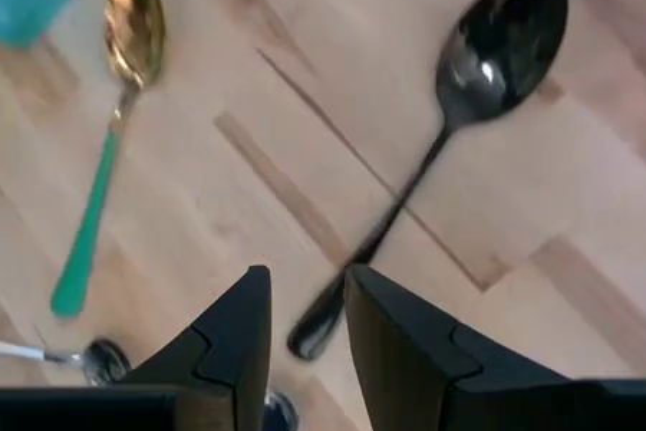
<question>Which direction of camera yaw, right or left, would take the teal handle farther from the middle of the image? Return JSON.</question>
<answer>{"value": "right"}</answer>
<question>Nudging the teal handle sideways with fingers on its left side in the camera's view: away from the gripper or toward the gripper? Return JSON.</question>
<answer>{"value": "toward the gripper"}</answer>
